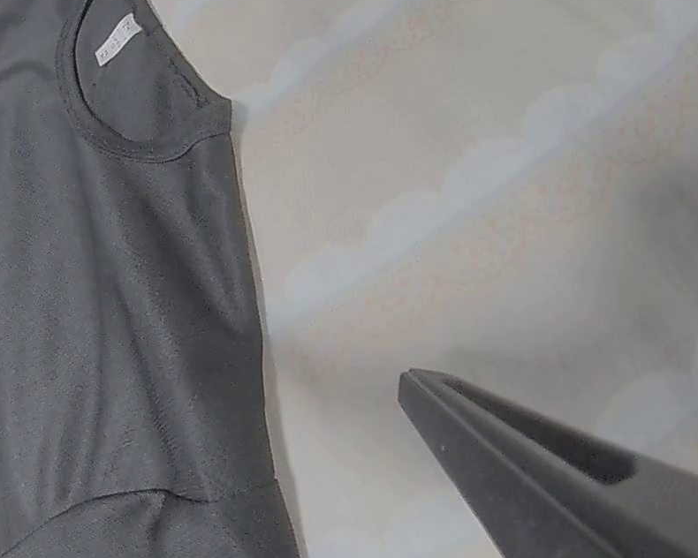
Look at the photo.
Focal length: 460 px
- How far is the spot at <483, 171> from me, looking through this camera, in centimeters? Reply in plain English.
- Measured from the camera, the spot at <483, 171> is 14 cm away.
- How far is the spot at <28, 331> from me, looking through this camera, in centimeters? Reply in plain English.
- Measured from the camera, the spot at <28, 331> is 18 cm away.
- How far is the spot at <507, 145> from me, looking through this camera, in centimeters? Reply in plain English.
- Measured from the camera, the spot at <507, 145> is 14 cm away.
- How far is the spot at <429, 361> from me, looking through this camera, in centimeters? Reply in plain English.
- Measured from the camera, the spot at <429, 361> is 13 cm away.
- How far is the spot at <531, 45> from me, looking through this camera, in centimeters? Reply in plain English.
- Measured from the camera, the spot at <531, 45> is 14 cm away.
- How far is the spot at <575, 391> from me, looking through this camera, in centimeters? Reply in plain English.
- Measured from the camera, the spot at <575, 391> is 12 cm away.
